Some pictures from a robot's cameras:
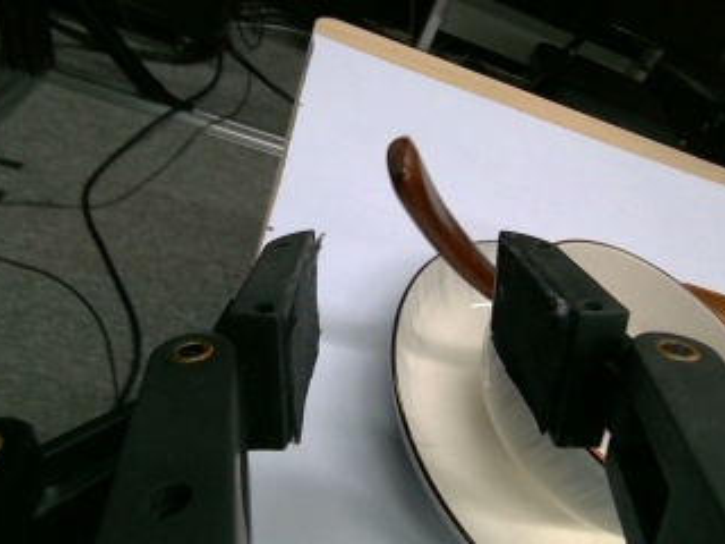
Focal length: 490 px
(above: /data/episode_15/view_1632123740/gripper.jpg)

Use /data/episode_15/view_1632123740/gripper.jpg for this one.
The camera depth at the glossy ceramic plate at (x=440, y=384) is 21.6cm.
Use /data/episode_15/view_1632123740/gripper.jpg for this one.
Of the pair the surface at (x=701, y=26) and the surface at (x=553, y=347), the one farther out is the surface at (x=701, y=26).
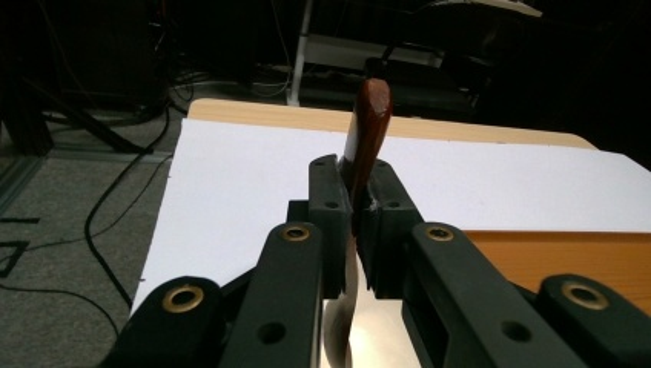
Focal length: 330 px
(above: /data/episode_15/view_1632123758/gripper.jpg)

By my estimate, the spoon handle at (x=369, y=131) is 8.4cm from the camera.
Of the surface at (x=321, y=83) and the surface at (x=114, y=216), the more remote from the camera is the surface at (x=321, y=83).
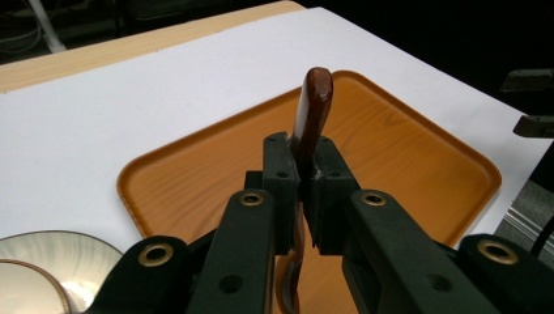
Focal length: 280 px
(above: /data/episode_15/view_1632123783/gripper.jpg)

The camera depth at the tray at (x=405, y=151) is 36.9cm.
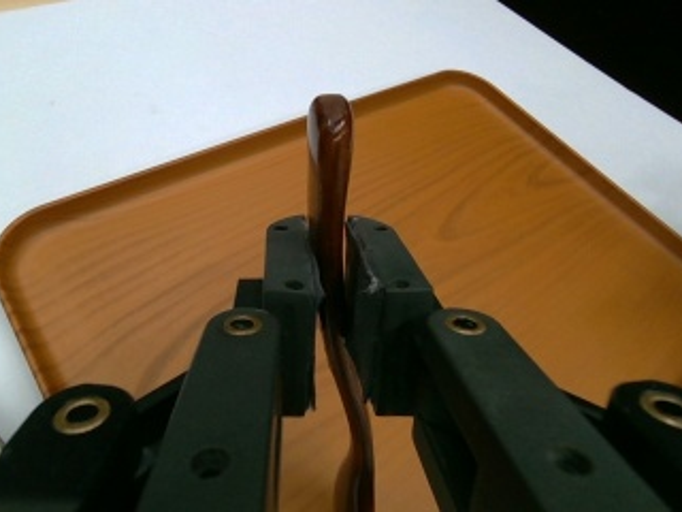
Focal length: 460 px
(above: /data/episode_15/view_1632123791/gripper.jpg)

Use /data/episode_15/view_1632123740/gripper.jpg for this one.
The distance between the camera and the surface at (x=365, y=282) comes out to 25.6cm.
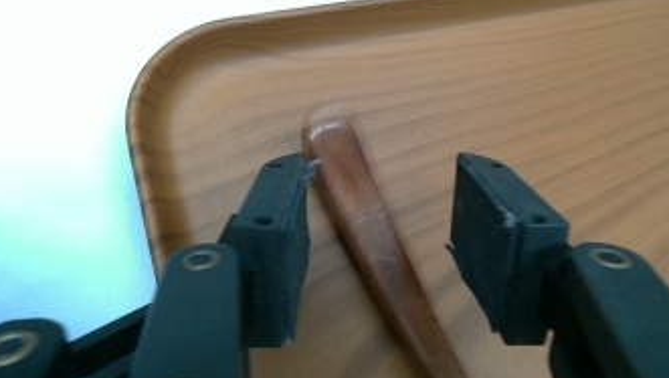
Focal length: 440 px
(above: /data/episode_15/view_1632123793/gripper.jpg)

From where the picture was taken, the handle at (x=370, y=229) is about 11.8cm away.
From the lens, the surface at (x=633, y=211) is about 14.0cm away.
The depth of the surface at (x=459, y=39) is 15.7cm.
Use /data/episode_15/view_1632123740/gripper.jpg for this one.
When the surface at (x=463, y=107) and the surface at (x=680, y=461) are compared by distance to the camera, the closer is the surface at (x=680, y=461).
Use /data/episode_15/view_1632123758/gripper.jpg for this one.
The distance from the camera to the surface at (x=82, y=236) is 102.3cm.
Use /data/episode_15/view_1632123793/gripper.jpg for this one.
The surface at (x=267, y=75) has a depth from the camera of 13.9cm.
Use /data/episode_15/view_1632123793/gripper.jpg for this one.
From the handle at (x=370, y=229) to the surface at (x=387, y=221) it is 0.5cm.
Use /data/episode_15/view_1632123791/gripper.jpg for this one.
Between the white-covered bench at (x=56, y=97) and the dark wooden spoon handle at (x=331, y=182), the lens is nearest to the dark wooden spoon handle.
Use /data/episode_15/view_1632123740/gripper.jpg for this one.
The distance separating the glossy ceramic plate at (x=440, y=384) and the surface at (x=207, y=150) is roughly 121.9cm.
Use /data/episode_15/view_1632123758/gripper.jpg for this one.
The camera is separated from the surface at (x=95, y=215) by 109.3cm.
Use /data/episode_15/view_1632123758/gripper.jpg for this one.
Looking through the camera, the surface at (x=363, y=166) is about 9.0cm away.
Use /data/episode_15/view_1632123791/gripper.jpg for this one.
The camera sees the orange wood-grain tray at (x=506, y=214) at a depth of 32.6cm.
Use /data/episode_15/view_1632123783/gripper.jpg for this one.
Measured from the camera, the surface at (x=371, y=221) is 6.6cm away.
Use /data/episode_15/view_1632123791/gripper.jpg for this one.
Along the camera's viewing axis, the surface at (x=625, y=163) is 40.3cm out.
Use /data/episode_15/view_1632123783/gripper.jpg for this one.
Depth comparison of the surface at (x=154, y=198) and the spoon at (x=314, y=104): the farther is the surface at (x=154, y=198).
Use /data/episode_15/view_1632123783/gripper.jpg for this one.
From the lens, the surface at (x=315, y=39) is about 53.6cm away.
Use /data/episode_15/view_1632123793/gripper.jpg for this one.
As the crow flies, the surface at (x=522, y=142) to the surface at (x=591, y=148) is 2.6cm.
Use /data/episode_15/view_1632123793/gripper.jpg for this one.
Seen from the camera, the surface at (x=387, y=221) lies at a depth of 11.9cm.
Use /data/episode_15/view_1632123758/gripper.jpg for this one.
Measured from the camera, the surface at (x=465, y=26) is 106.8cm away.
